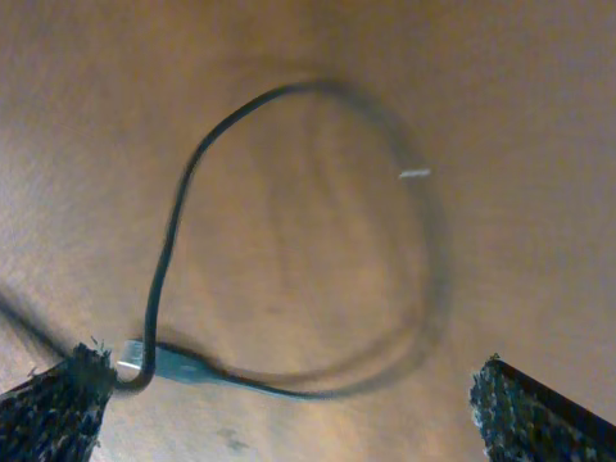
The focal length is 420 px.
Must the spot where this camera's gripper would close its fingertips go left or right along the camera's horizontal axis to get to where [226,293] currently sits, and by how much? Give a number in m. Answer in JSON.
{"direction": "left", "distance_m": 0.041}

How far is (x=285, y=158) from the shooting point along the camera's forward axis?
229 millimetres

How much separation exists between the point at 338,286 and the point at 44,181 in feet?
0.531

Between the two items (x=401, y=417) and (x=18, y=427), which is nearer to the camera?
(x=18, y=427)

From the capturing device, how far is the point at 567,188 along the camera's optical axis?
0.269 meters

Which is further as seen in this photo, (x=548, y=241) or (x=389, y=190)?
(x=548, y=241)

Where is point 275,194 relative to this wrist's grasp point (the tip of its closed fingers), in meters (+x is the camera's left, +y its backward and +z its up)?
(0.015, -0.133, 0.054)

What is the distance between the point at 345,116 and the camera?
23.5cm

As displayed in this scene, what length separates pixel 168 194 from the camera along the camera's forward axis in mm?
216

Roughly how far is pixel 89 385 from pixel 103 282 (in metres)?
0.138

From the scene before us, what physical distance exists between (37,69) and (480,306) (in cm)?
27.6

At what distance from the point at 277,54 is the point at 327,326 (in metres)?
0.153

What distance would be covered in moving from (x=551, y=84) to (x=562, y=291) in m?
0.133

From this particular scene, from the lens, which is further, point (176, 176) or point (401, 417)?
point (401, 417)

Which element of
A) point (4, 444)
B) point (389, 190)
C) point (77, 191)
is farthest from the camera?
point (389, 190)

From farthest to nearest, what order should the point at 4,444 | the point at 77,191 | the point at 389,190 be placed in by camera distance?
the point at 389,190 > the point at 77,191 > the point at 4,444

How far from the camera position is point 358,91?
0.776ft

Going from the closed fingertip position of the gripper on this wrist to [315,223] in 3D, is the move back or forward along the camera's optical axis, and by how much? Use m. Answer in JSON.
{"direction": "forward", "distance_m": 0.138}

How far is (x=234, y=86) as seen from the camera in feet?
0.727

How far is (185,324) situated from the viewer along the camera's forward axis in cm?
22.0

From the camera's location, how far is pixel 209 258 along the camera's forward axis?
0.221 m

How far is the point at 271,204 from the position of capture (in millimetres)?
228

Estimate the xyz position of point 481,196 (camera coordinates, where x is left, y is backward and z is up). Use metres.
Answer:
(-0.106, -0.255, 0.021)

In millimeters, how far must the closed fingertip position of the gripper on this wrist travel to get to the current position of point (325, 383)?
152

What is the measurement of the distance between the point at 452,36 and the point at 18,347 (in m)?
0.291

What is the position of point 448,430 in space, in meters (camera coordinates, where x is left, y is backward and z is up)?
(-0.086, -0.255, -0.122)

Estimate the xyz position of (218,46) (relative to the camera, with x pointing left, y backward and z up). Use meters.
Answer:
(0.047, -0.219, 0.098)
